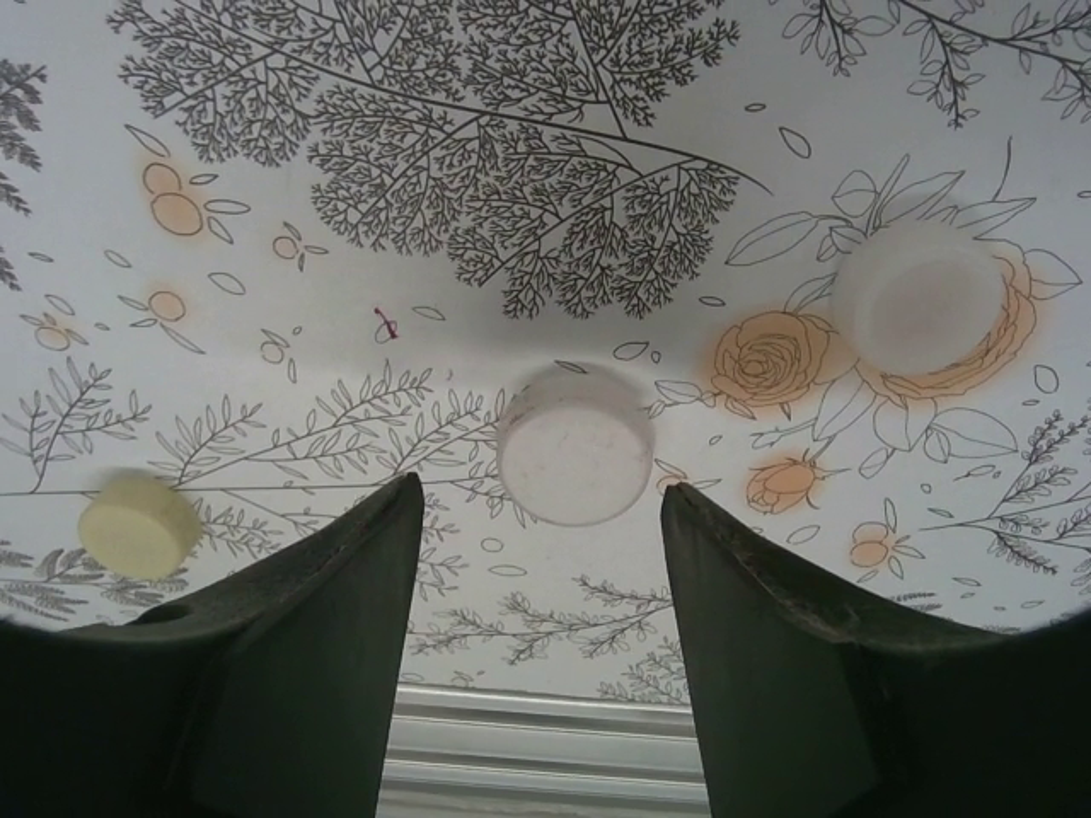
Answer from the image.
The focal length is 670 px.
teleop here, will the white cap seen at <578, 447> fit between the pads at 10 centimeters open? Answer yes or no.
yes
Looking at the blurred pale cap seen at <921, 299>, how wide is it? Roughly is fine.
3 centimeters
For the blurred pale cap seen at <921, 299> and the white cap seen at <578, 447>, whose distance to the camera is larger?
the white cap
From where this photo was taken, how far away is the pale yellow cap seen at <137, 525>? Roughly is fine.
19 centimeters
